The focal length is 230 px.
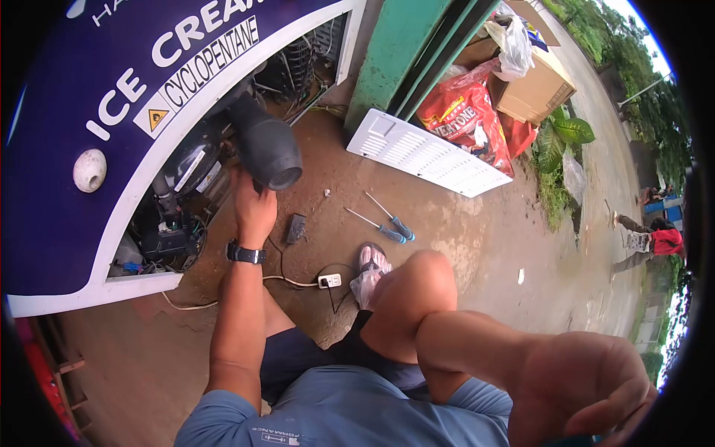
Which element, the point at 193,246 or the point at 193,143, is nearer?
the point at 193,143

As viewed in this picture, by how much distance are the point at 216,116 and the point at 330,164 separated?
48.7cm

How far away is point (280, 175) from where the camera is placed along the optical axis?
11.00 inches

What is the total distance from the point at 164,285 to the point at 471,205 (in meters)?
1.16

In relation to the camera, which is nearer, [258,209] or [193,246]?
[258,209]

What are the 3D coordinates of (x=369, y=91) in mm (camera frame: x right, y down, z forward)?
(52, -355, 562)

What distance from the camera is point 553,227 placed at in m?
1.10

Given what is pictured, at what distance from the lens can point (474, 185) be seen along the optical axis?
0.85 metres

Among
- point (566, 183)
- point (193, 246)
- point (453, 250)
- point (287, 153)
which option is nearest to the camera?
point (287, 153)

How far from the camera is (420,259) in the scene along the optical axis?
373 millimetres

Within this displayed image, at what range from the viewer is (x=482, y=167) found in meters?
0.73

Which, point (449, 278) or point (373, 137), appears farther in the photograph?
point (373, 137)

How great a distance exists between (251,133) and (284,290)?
0.62 m

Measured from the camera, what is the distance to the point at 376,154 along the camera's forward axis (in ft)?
2.65

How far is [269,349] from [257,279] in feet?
0.87

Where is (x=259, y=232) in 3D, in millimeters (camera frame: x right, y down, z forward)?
(-144, 20, 339)

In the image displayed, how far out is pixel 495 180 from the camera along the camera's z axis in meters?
0.77

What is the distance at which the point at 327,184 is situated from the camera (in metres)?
0.80

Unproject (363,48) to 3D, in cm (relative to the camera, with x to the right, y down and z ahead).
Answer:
(3.0, -42.6, 45.3)

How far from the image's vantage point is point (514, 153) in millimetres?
876

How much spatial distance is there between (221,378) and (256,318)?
12.3cm

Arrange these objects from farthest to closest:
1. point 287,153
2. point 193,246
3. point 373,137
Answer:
point 373,137 > point 193,246 > point 287,153

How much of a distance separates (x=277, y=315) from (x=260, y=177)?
404mm
